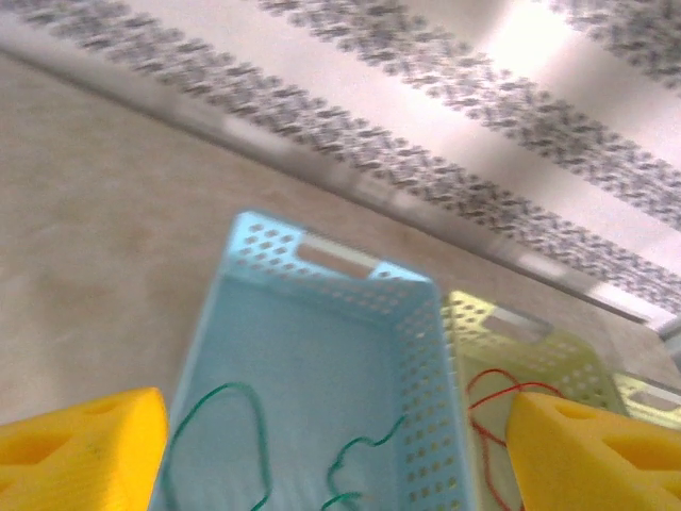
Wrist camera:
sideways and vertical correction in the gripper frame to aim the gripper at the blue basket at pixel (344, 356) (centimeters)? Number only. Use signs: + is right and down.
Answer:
(0.8, 19.5)
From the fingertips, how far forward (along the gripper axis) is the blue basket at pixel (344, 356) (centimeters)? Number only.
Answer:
26.0
